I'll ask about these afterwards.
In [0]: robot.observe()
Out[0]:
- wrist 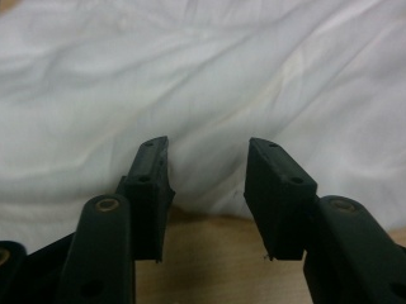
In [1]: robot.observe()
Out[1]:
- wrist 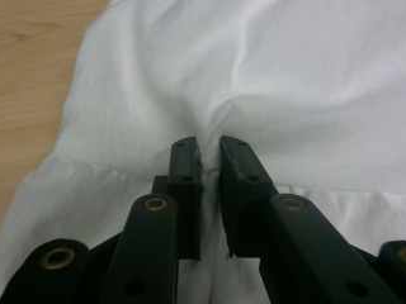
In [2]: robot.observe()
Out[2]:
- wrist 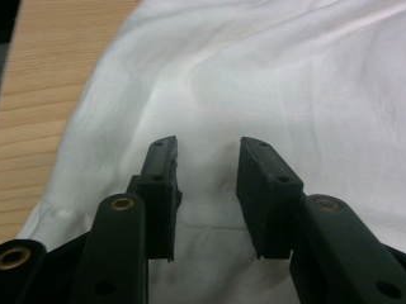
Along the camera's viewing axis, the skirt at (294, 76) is 14.7 cm out.
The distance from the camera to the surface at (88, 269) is 5.0 cm.
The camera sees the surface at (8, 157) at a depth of 12.1 cm.
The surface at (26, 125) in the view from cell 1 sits 12.3 cm from the camera.
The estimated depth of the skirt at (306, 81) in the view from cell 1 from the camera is 14.2 cm.
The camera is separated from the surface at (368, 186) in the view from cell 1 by 11.5 cm.
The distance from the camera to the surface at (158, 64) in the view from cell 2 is 13.7 cm.
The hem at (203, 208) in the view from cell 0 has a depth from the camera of 15.4 cm.
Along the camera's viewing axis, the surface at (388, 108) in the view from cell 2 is 13.9 cm out.
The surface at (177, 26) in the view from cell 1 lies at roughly 15.4 cm from the camera.
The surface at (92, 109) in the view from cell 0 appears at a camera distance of 15.6 cm.
